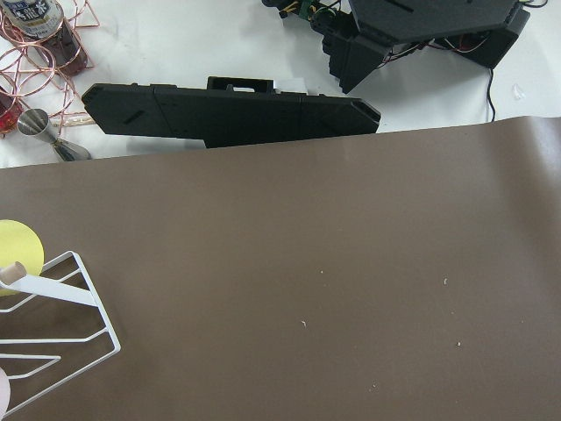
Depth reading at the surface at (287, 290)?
48.0 cm.
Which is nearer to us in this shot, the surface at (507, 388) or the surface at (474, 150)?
The surface at (507, 388).
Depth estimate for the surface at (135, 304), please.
47.3 cm.
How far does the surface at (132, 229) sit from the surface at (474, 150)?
45.1 cm.
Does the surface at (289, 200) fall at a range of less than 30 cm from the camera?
No.
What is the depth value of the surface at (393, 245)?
49.9 cm.
